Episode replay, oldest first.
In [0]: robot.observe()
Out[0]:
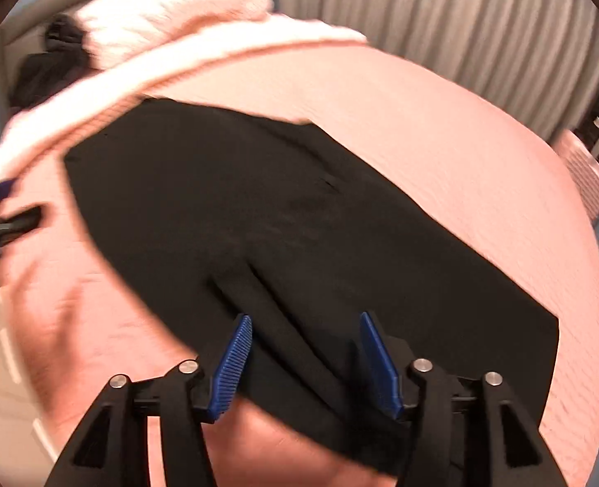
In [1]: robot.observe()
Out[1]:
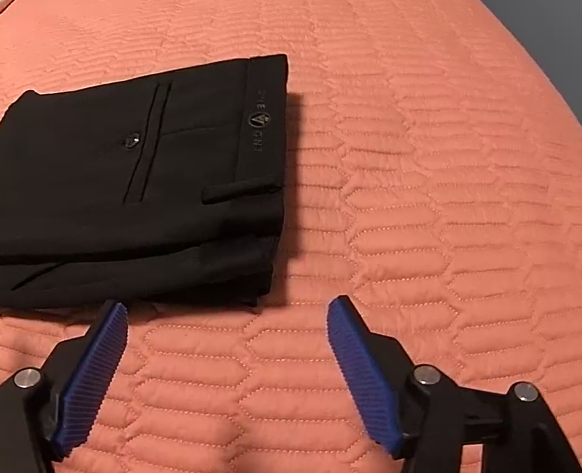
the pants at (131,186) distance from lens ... 9.5in
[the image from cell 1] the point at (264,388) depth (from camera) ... 8.1in
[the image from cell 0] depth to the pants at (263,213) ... 8.6in
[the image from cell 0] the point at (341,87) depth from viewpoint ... 17.4in
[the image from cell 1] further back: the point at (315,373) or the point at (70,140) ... the point at (70,140)
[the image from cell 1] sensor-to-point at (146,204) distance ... 9.1in
